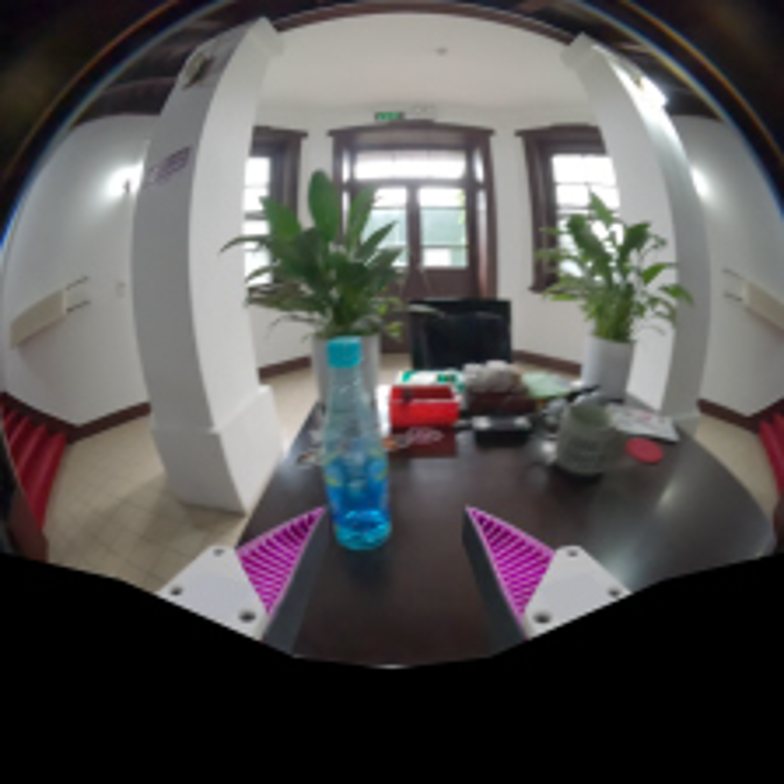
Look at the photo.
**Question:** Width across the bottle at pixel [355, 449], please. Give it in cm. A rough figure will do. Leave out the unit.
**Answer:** 6

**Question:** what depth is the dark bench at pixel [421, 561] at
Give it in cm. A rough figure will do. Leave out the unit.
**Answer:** 31

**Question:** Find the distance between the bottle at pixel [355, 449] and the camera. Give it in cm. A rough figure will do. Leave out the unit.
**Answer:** 28

